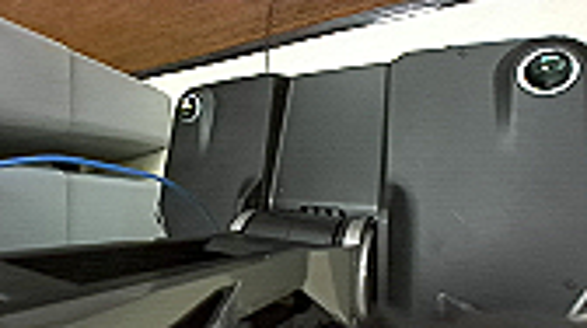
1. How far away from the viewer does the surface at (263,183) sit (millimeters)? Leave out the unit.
503
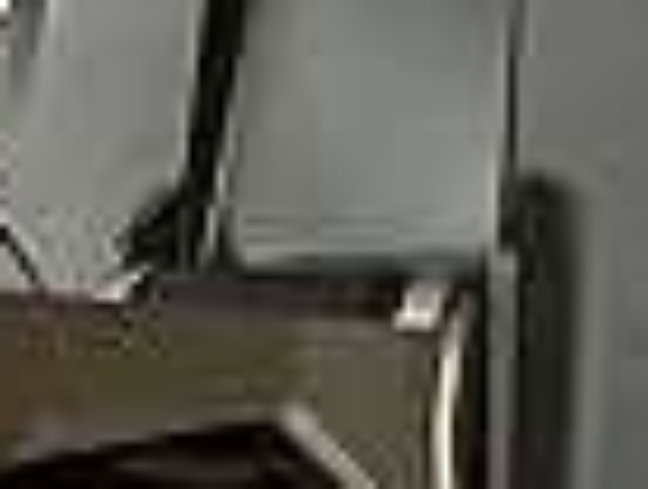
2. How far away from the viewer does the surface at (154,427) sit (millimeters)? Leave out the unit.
199
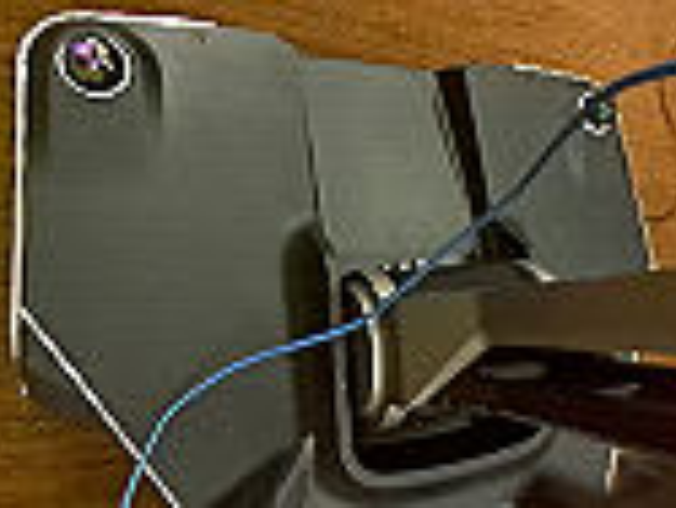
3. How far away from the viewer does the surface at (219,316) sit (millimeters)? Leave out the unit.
401
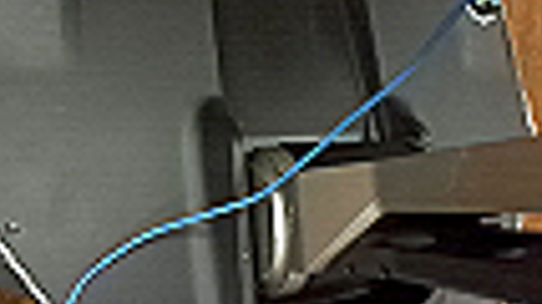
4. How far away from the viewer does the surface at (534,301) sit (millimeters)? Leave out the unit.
204
